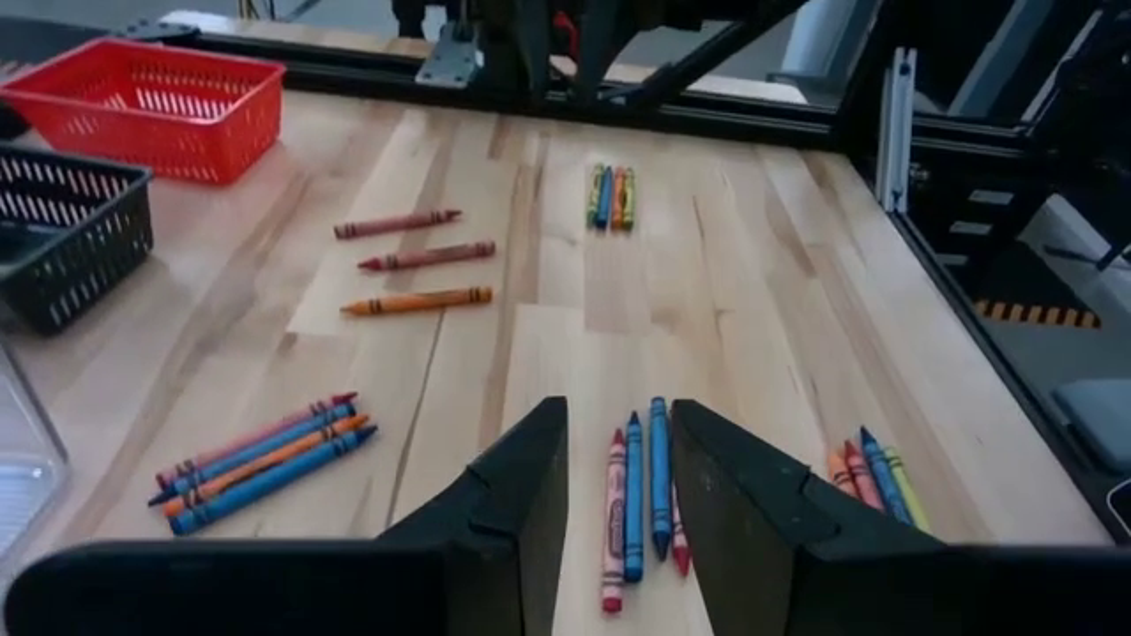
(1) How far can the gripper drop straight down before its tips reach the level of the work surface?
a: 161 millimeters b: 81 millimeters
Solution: a: 161 millimeters
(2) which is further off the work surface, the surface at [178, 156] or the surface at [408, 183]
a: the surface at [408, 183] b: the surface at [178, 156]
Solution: b: the surface at [178, 156]
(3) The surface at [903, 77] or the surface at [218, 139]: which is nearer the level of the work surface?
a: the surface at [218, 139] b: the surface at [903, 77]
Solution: a: the surface at [218, 139]
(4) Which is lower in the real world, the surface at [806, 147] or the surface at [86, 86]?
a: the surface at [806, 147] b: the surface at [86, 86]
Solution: a: the surface at [806, 147]
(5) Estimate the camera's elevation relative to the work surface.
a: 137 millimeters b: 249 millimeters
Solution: b: 249 millimeters
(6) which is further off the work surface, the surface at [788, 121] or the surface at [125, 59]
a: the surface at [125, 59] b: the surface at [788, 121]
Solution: a: the surface at [125, 59]
